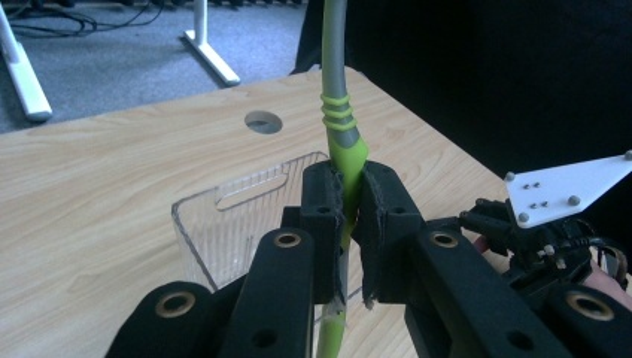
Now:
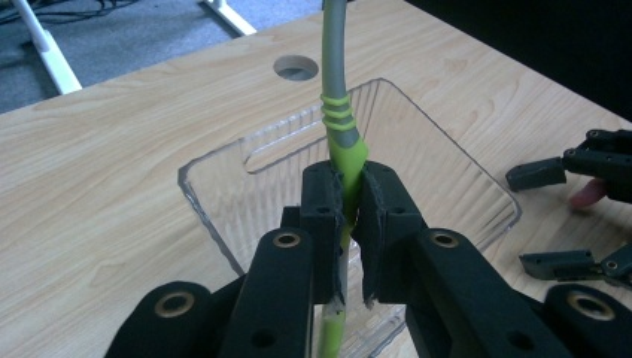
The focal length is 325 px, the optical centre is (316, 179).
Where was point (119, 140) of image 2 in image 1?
[104, 169]
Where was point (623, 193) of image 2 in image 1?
[498, 247]
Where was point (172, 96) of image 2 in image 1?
[154, 135]
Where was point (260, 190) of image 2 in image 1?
[224, 223]
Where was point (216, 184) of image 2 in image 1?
[195, 216]
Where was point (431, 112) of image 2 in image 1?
hidden
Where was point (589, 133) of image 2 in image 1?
[477, 201]
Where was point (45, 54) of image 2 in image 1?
[13, 66]
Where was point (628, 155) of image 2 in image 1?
[497, 219]
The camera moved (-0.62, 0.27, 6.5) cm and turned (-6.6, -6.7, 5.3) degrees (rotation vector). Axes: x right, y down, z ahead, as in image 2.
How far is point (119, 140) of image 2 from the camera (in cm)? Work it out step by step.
Match in image 1: (104, 169)
Lens distortion: small
With the camera's turn undone = (104, 169) rotated by (6.6, 6.7, -5.3) degrees = (152, 150)
Shift in x = 152 - 119 = 33 px
Pixels from centre = 152 - 316 = -164 px
Depth = (focal length × move right - pixels from centre × move ahead) / shift = (325 × (-0.62) - (-164) × 6.5) / 33 = (-201.5 - (-1066)) / 33 = 864.5 / 33 = 26.2 cm
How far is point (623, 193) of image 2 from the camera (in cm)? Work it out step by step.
Match in image 1: (498, 247)
Lens distortion: small
With the camera's turn undone = (498, 247) rotated by (6.6, 6.7, -5.3) degrees = (553, 193)
Shift in x = 553 - 623 = -70 px
Pixels from centre = 553 - 316 = 237 px
Depth = (focal length × move right - pixels from centre × move ahead) / shift = (325 × (-0.62) - 237 × 6.5) / (-70) = (-201.5 - 1540.5) / (-70) = -1742 / (-70) = 24.9 cm
